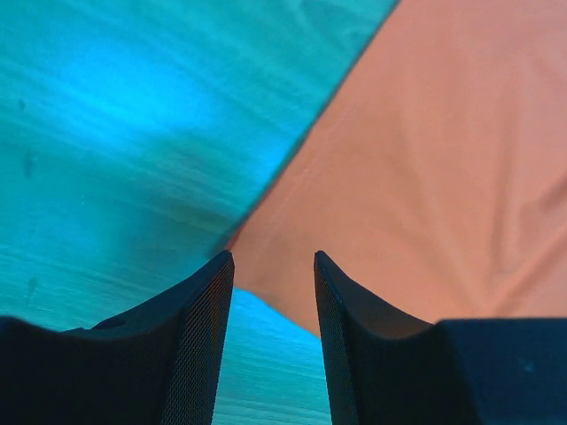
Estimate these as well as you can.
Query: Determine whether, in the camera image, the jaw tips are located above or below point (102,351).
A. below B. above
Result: B
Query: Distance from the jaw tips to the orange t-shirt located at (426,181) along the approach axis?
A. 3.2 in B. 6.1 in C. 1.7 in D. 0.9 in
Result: A
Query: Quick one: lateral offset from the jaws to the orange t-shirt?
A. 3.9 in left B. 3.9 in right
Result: B
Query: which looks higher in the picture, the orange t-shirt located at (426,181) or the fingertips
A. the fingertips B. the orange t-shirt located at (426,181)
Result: B
